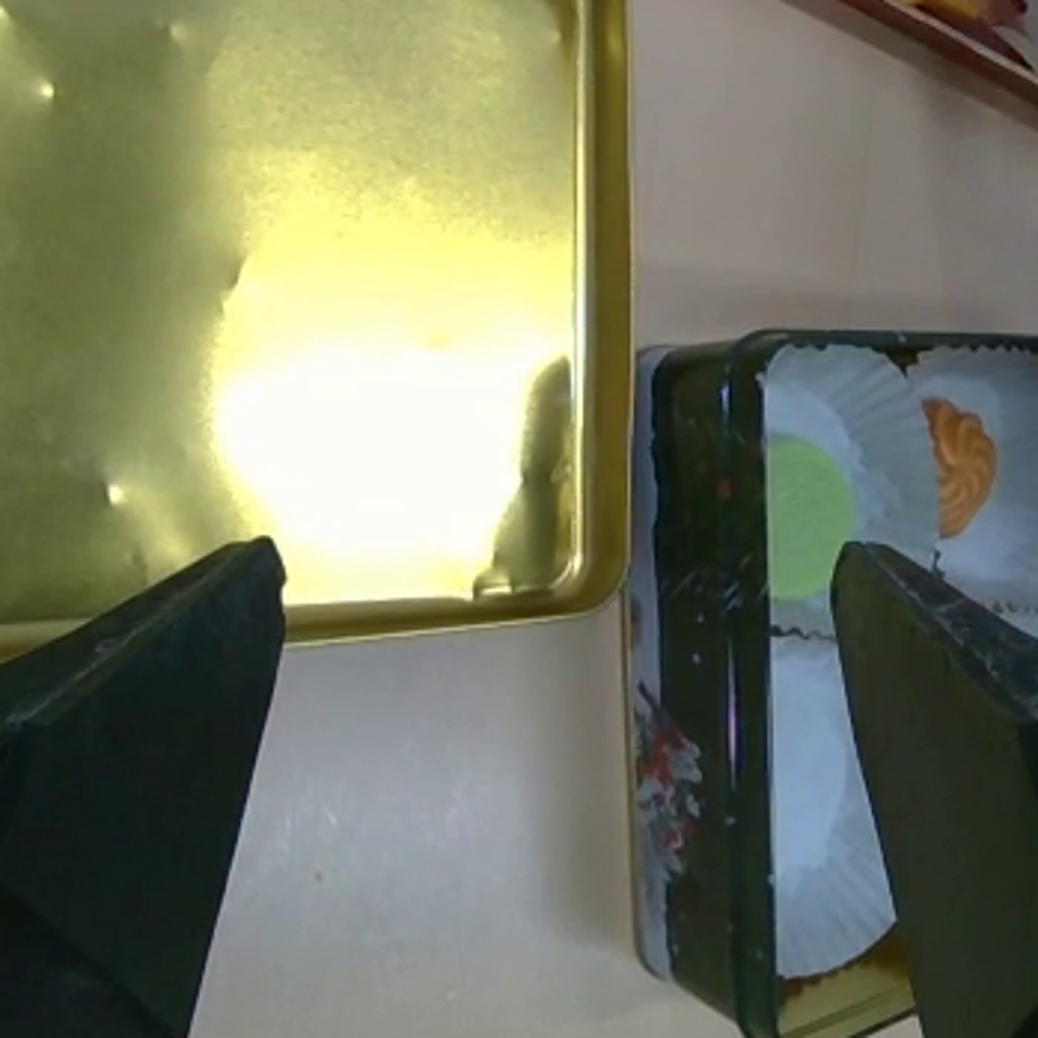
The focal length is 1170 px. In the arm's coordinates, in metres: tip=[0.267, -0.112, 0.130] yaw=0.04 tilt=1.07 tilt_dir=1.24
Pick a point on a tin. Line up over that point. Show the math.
Tin: at (685, 691)
Where the gripper would land: (269, 547)
Error right in the picture ≈ 0.096 m
Error up in the picture ≈ -0.037 m
Picture right, in the arm's axes = (cos(yaw), sin(yaw)) = (cos(0.04), sin(0.04)) = (0.999, 0.040)
Picture up, in the arm's axes = (-sin(yaw), cos(yaw)) = (-0.040, 0.999)
Move = error right × picture right + error up × picture up = 0.096 × (0.999, 0.040) + (-0.037) × (-0.040, 0.999) = (0.097, -0.033) m
New position = tip + move = (0.267, -0.112) + (0.097, -0.033) = (0.364, -0.145) m
Distance to move = √(0.097² + (-0.033)²) = 0.102 m
Lined up already (within 0.02 m)? 0.102 ≥ 0.02, so no
